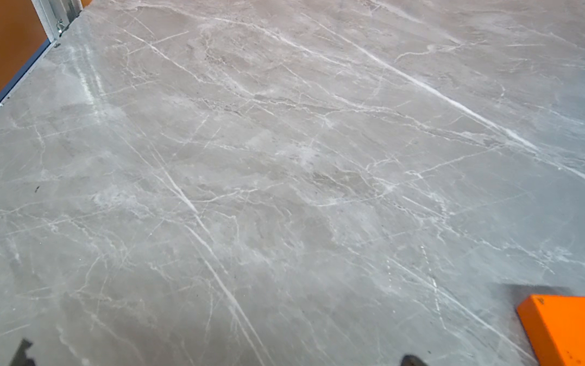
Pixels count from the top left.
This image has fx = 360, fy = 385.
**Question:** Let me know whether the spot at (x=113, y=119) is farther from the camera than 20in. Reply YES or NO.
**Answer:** NO

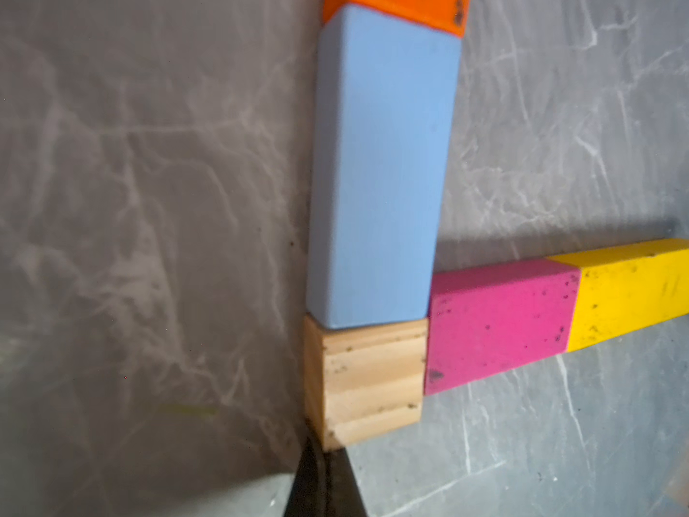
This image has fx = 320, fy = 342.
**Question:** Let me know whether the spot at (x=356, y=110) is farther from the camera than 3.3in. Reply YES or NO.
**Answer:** NO

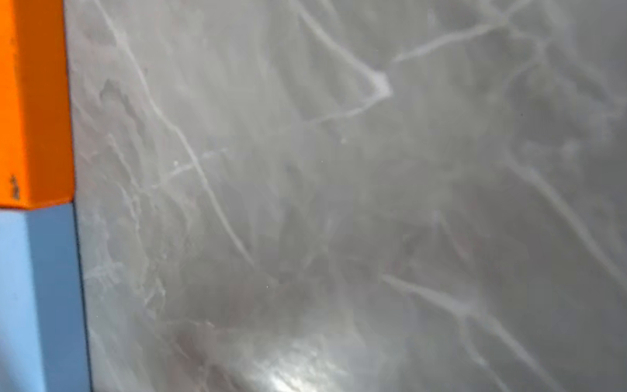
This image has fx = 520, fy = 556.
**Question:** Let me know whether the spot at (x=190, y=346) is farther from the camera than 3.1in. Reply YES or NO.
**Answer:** YES

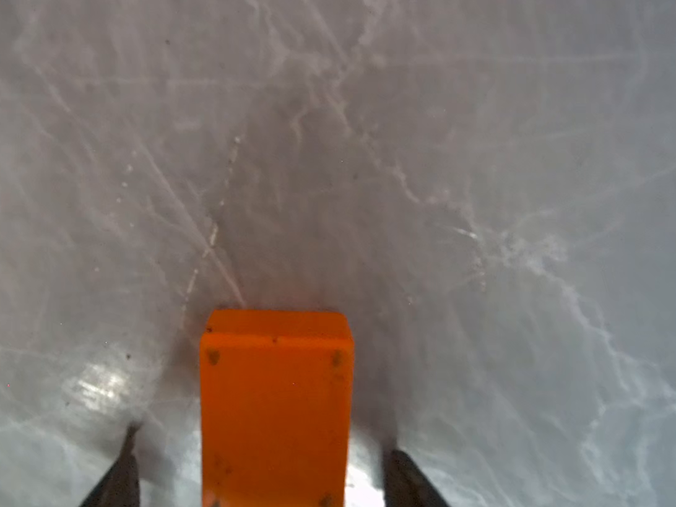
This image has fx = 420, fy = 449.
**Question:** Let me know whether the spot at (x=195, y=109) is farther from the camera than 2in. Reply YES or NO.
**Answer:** YES

